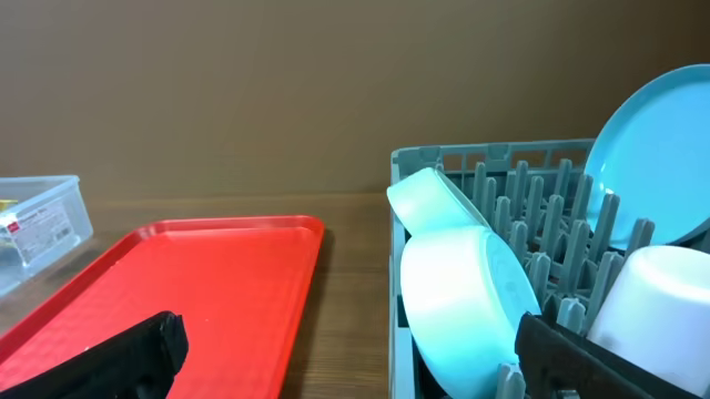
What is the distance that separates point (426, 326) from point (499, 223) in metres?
0.216

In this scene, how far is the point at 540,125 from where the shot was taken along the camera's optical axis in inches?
22.43

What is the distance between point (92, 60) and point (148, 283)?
403 millimetres

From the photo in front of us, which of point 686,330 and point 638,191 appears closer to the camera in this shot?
point 686,330

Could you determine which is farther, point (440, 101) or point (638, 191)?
point (440, 101)

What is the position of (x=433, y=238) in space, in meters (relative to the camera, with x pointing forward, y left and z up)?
(0.244, -0.055, -0.027)

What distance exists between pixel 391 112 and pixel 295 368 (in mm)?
411

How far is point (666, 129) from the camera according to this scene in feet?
1.223

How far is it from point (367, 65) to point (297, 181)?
0.231 meters

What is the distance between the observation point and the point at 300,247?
0.489 metres

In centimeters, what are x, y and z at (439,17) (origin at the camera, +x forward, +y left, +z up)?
(51.9, -12.8, 26.3)

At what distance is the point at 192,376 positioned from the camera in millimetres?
313

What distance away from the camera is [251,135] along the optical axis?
62.0 centimetres

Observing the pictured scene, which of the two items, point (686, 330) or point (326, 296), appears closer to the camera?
point (686, 330)

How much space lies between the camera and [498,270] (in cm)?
22.1

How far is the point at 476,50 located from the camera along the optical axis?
0.533 m

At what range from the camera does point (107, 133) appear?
2.109 ft
